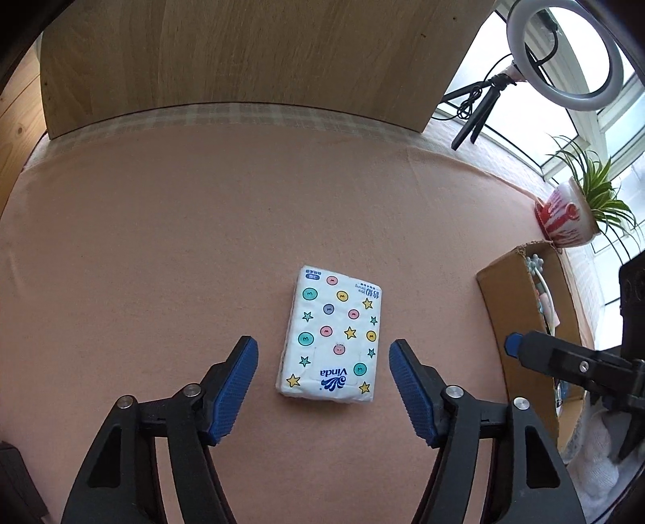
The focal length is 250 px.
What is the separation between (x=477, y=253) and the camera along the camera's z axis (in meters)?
0.255

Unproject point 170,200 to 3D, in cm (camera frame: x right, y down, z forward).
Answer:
(-11.6, -5.7, 15.7)

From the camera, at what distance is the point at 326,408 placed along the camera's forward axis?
0.462 feet

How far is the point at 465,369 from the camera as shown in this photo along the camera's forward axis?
0.188m

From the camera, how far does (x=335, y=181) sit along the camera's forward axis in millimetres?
216

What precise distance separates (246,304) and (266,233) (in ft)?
0.177

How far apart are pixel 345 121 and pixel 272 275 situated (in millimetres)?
228

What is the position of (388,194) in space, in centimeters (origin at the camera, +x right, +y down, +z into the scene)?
(6.5, -8.1, 23.4)

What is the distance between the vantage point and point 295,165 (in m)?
0.208

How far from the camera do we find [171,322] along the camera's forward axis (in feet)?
0.423

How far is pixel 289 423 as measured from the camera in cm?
13.1

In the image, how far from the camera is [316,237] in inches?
7.32

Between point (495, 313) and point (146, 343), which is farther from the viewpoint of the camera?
point (495, 313)

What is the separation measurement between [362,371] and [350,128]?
271 millimetres

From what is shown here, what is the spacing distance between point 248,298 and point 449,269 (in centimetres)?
18.9

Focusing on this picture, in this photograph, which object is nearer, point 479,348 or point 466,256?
point 479,348

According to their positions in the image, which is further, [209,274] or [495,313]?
[495,313]

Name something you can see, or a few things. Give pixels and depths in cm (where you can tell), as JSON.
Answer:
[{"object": "wooden board", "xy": [241, 60]}, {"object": "pink tablecloth", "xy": [161, 241], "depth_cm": 14.4}, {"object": "potted plant", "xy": [572, 217]}, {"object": "ring light", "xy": [564, 53]}, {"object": "tissue pack", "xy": [332, 338], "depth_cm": 13.1}]
